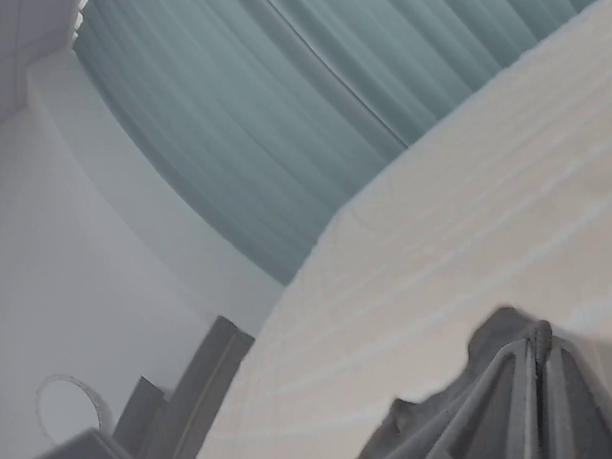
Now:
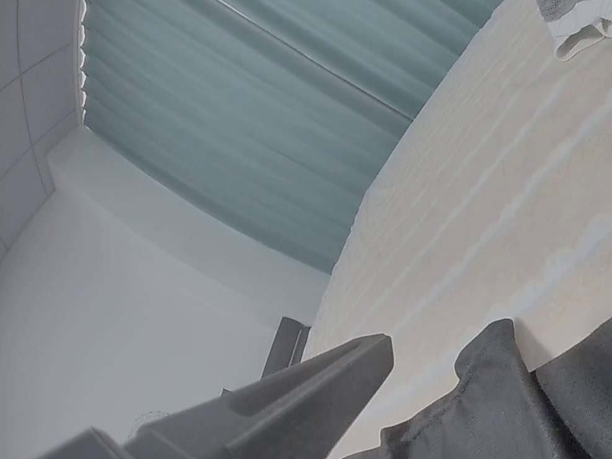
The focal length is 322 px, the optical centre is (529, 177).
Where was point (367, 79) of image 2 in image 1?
[367, 88]
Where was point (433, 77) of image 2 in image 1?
[438, 105]
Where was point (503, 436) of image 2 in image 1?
out of view
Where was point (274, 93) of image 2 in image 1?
[266, 77]
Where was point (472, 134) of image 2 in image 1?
[510, 228]
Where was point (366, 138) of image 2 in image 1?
[350, 150]
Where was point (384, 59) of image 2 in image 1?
[390, 72]
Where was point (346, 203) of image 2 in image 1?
[313, 211]
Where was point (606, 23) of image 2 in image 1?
out of view
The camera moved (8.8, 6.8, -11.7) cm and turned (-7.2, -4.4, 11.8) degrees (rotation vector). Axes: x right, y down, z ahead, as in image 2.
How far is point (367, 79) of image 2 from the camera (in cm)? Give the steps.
Match in image 1: (367, 88)
Lens distortion: too large to triangulate
Depth by eye ≈ 150.6 cm
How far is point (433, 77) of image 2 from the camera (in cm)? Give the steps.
Match in image 1: (438, 105)
Lens distortion: small
With the camera's turn undone = (438, 105) rotated by (7.2, 4.4, -11.8) degrees = (445, 82)
Shift in x = 445 − 433 = 12 px
Pixels from centre = 445 − 529 = -84 px
Depth = (focal length × move right − pixels from centre × move ahead) / shift = (322 × 8.8 − (-84) × (-11.7)) / 12 = (2833.6 − 982.8) / 12 = 1850.8 / 12 = 154.2 cm
